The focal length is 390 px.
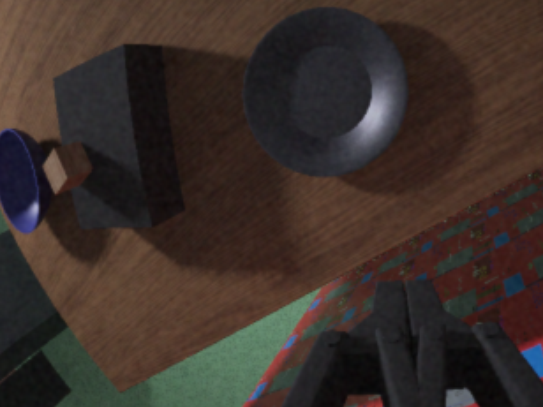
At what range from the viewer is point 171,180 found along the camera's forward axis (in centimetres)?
42.2

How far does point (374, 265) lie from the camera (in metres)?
1.226

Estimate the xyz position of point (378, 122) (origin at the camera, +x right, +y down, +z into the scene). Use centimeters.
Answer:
(8.7, -6.9, 31.0)

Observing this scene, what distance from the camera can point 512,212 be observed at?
83.2 centimetres

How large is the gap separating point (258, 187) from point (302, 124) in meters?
0.082

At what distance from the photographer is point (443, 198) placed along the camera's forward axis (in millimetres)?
312

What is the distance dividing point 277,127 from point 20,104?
49.4cm

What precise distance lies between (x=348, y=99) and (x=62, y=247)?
0.525m

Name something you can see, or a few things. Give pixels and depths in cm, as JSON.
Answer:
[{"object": "cube", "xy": [67, 166], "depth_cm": 38.6}, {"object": "plate", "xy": [325, 92], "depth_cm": 33.1}, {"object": "bowl", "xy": [22, 178], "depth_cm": 58.4}, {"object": "box", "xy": [120, 138], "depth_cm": 38.0}]

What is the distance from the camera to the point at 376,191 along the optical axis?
1.111ft

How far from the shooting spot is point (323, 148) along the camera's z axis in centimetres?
34.1

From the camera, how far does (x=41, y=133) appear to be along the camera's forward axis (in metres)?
0.540

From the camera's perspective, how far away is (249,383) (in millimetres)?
1764

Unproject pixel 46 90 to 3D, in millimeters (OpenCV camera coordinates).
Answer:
(-350, -175, 511)

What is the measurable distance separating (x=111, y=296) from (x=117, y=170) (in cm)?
26.0
